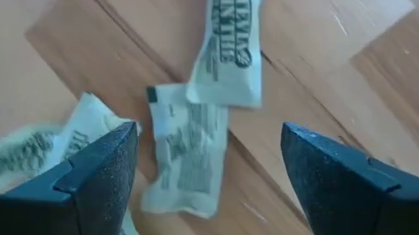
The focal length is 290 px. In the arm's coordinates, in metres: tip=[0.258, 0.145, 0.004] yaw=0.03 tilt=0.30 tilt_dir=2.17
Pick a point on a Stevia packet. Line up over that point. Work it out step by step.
Stevia packet: at (186, 149)
Where the gripper would land: (215, 124)
Offset right in the image ~ -0.012 m
Offset up in the image ~ -0.012 m
Image right, in the arm's axes = (cos(yaw), sin(yaw)) = (cos(0.03), sin(0.03)) = (1.000, 0.030)
Image up, in the arm's axes = (-sin(yaw), cos(yaw)) = (-0.030, 1.000)
Move = offset right * image right + offset up * image up = -0.012 * (1.000, 0.030) + (-0.012) * (-0.030, 1.000) = (-0.012, -0.012) m
Target = tip + move = (0.258, 0.145) + (-0.012, -0.012) = (0.246, 0.133) m
Length of the move = sqrt((-0.012)**2 + (-0.012)**2) = 0.017 m
Already lined up (within 0.02 m)? 0.017 < 0.02, so yes
